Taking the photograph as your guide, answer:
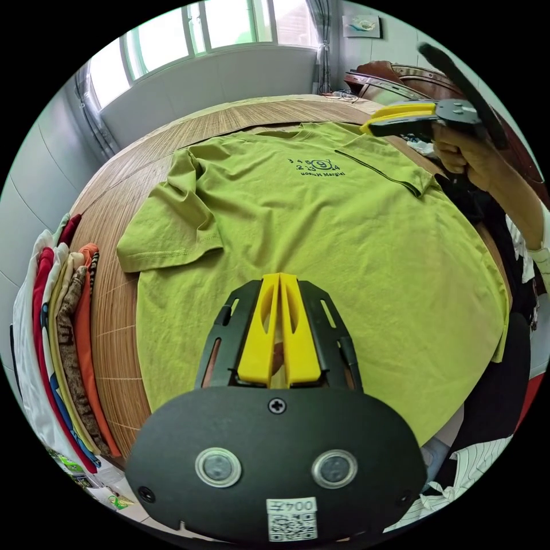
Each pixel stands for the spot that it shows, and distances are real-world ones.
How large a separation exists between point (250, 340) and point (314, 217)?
192 mm

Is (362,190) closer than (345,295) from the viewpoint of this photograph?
No

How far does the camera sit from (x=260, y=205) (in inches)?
8.98

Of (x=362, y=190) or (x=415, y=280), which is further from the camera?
(x=362, y=190)

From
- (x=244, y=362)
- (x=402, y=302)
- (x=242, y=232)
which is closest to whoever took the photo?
(x=244, y=362)

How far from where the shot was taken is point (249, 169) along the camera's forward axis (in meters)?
0.271

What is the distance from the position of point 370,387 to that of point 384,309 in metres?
0.084

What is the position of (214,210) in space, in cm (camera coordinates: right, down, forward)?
(-9.4, -10.4, 22.0)

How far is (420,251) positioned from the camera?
180 mm

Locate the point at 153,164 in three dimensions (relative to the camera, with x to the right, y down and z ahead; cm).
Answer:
(-40.3, -37.8, 35.0)

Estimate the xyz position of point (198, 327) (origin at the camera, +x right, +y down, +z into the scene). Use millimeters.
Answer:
(-87, 54, 163)

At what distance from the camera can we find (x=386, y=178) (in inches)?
10.29

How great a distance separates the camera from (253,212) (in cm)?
21.8

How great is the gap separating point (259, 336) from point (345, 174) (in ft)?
1.093

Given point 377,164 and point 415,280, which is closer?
point 415,280

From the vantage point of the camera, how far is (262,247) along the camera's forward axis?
0.651 ft

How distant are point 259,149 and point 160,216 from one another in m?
0.279

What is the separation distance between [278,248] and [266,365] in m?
0.154

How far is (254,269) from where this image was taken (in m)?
0.188

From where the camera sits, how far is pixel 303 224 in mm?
209

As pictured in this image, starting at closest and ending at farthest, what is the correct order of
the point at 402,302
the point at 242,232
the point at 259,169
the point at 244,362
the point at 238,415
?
the point at 238,415
the point at 244,362
the point at 402,302
the point at 242,232
the point at 259,169

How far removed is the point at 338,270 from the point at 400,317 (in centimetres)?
9.1

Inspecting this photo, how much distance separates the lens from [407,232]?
0.196 meters
